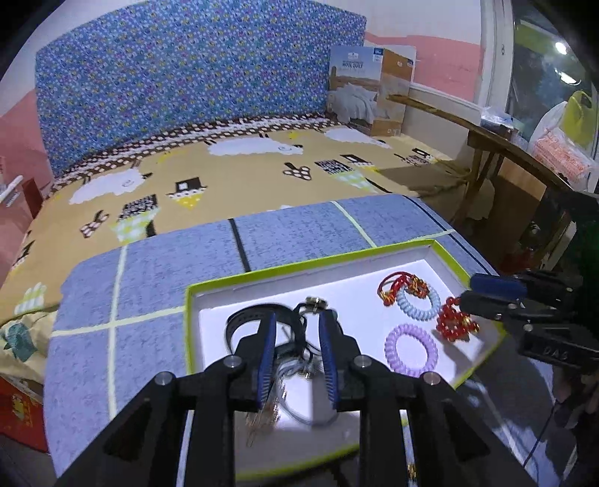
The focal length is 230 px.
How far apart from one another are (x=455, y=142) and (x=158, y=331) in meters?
1.390

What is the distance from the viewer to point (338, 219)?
312 millimetres

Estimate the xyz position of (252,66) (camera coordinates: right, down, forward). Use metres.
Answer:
(-0.226, -1.000, 0.882)

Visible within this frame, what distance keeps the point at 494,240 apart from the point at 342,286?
1163 millimetres

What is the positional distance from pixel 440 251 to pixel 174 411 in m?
0.290

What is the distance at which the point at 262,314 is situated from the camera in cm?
18.2

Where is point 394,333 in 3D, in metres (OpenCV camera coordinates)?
(0.086, 0.067, 0.183)

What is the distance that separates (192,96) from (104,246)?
95.9 centimetres

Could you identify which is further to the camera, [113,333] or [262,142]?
[262,142]

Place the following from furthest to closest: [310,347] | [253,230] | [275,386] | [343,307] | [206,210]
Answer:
[206,210] > [253,230] > [343,307] > [310,347] > [275,386]

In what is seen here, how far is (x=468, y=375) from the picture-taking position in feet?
0.416

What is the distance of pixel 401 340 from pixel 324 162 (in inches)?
24.29

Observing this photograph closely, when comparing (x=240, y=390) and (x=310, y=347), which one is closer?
(x=240, y=390)

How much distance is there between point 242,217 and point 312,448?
0.904 ft

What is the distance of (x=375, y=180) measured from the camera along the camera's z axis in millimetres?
602

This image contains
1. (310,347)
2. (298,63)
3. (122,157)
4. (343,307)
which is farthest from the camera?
(298,63)

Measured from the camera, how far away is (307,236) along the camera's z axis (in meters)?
0.281

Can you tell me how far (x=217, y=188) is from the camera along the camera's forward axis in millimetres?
515

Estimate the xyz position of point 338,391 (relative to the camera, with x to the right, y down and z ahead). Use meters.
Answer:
(0.014, 0.044, 0.066)

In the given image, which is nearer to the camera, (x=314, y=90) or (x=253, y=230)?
(x=253, y=230)

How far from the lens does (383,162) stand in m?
0.738

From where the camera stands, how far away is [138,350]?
158 mm

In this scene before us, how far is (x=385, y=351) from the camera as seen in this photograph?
0.576 ft
